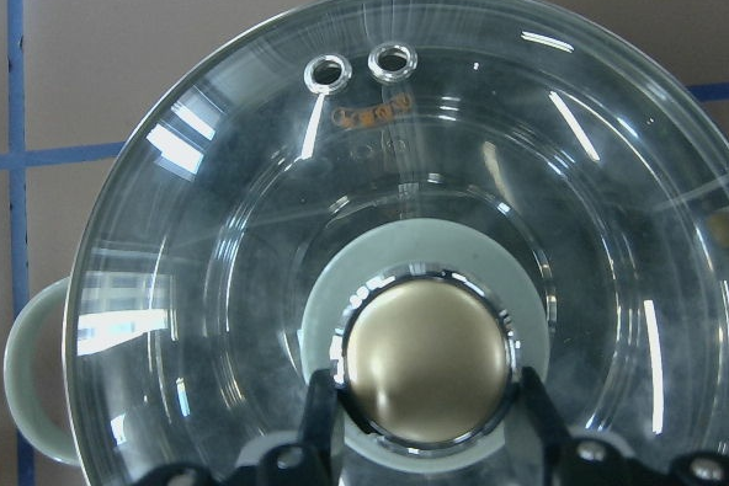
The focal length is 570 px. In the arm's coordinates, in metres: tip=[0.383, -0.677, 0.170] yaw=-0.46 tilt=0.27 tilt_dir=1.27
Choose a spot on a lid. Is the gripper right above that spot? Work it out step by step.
Lid: pixel (515, 166)
Where the gripper would land: (422, 400)
Error right in the image: about 0.037 m
Error up in the image: about 0.074 m
Image right, in the arm's axes = (cos(yaw), sin(yaw)) = (cos(-0.46), sin(-0.46)) = (0.896, -0.444)
Image up, in the arm's axes = (-sin(yaw), cos(yaw)) = (0.444, 0.896)
Move = error right * image right + error up * image up = 0.037 * (0.896, -0.444) + 0.074 * (0.444, 0.896) = (0.066, 0.050) m
Goal = tip + move = (0.383, -0.677) + (0.066, 0.050) = (0.449, -0.627) m
Distance to move = sqrt(0.066^2 + 0.050^2) = 0.083 m
Lined up (within 0.02 m)? 0.083 >= 0.02, so no
